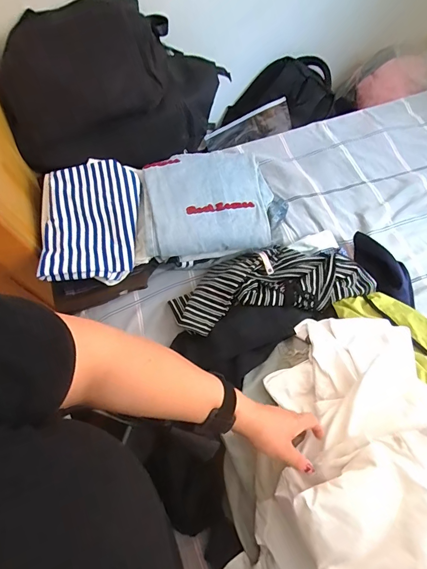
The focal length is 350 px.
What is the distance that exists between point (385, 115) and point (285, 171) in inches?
14.47

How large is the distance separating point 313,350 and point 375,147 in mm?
686

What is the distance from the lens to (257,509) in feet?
1.75

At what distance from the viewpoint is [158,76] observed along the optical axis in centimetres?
86.5

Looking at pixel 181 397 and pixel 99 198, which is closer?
pixel 181 397

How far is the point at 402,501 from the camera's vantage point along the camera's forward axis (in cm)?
41.9

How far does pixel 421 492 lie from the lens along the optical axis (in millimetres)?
414

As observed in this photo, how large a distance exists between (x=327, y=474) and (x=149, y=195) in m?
0.63

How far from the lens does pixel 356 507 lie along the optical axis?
0.42 m

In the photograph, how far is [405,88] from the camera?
43.95 inches

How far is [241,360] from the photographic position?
65.8 cm

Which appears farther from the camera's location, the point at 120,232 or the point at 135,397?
the point at 120,232

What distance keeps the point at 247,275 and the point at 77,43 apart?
77.7 centimetres

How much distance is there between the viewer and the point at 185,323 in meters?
0.77

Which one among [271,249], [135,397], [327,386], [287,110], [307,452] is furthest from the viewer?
[287,110]

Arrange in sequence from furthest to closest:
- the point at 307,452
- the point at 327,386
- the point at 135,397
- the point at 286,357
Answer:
1. the point at 286,357
2. the point at 327,386
3. the point at 307,452
4. the point at 135,397

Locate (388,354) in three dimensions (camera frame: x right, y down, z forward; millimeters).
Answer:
(289, 116, 579)

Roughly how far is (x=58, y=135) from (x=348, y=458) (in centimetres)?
84.5

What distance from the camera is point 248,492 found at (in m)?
0.56

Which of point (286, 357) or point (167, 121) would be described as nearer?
point (286, 357)

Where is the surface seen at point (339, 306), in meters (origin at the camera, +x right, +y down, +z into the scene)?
(0.266, 0.046, 0.743)

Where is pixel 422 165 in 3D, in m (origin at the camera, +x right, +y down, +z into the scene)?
(0.573, -0.325, 0.959)

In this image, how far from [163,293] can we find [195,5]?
85.3 cm
